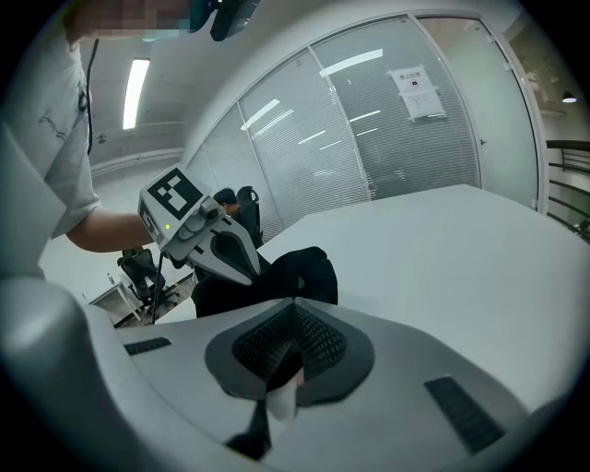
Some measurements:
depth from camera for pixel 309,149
121 centimeters
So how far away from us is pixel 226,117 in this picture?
144 centimeters
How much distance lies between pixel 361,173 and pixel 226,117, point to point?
188 centimeters
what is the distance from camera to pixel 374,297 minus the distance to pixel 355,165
-90 centimeters
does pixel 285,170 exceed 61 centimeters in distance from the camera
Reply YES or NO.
YES
